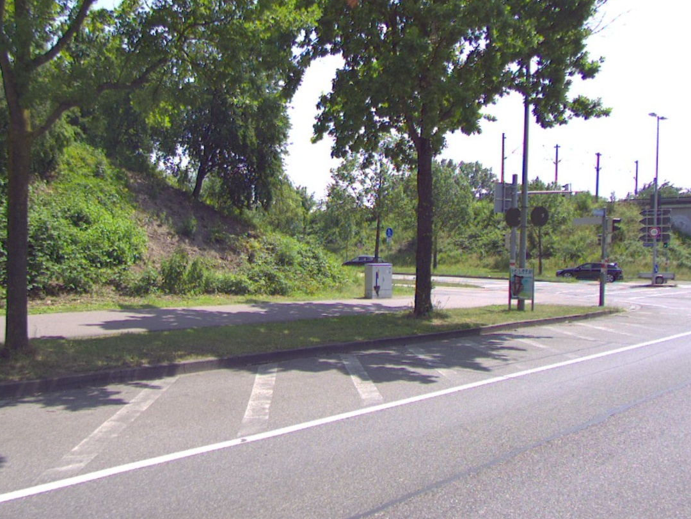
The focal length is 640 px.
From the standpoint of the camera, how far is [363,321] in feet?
47.5

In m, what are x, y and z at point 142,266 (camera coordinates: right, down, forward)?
(-5.90, 0.20, 17.85)

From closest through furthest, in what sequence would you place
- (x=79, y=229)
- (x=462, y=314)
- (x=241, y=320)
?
(x=241, y=320), (x=462, y=314), (x=79, y=229)

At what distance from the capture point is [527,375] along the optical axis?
9.07 meters

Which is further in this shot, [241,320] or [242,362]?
[241,320]

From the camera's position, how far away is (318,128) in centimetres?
1633

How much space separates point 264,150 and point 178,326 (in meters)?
15.1

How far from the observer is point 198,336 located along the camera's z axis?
1091 centimetres

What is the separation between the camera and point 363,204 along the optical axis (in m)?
45.1

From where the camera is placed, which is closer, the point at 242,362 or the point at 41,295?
the point at 242,362

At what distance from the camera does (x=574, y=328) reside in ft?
51.6

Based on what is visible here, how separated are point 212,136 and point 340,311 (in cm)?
1085

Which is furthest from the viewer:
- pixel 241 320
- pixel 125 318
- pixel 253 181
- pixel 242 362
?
pixel 253 181

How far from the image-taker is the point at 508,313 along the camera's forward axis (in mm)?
17526

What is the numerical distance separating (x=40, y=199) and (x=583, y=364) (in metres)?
15.1

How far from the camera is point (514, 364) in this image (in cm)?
996

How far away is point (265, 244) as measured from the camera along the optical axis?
23811 mm

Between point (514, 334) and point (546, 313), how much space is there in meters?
4.29

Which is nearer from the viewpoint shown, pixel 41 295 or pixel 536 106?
pixel 41 295

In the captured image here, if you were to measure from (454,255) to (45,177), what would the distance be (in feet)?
182

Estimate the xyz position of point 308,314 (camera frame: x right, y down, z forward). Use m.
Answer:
(-0.89, 1.24, 14.91)

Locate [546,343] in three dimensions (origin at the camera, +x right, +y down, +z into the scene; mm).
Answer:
(3678, 1502, 12755)

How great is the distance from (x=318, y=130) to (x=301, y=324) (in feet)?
17.8
